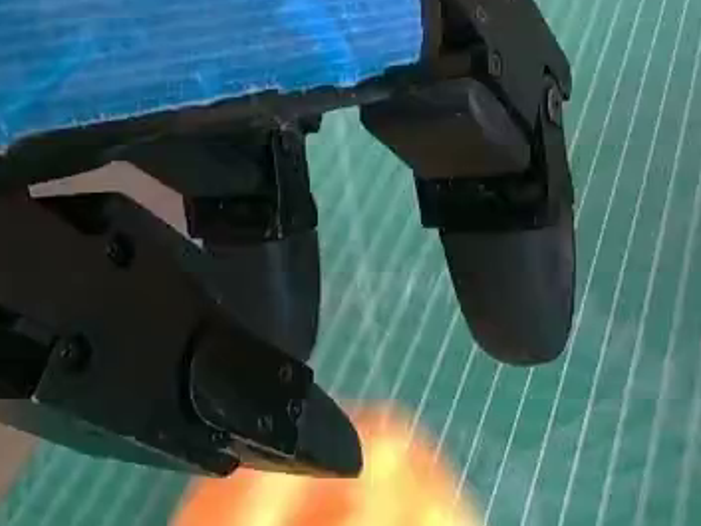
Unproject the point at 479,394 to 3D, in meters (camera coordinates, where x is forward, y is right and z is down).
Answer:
(0.239, 0.040, 0.040)

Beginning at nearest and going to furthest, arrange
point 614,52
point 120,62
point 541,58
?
point 120,62, point 541,58, point 614,52

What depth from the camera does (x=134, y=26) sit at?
6.1cm

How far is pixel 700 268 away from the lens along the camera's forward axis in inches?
9.70

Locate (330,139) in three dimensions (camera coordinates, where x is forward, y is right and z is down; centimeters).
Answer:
(32.9, -0.8, -5.2)

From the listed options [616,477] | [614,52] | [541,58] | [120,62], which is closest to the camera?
[120,62]

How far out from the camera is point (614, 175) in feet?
0.920

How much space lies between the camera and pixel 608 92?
0.309 meters

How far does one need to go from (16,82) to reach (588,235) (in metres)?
0.235

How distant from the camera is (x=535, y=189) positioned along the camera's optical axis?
138 millimetres

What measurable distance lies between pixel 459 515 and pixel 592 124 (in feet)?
0.539

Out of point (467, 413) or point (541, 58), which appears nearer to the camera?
point (541, 58)

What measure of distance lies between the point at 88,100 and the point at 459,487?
18.6 cm

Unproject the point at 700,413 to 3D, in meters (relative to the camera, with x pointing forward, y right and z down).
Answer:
(0.217, 0.100, 0.043)

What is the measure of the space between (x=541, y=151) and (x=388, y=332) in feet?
0.451

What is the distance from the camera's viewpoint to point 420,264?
276 mm

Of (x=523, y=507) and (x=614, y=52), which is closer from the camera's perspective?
(x=523, y=507)

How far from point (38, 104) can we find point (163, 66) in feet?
0.033

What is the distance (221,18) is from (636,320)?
207 mm

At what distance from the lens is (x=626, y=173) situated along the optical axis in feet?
0.918

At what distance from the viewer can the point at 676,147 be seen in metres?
0.281

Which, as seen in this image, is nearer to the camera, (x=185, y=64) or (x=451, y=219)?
(x=185, y=64)

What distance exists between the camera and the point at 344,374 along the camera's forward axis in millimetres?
256
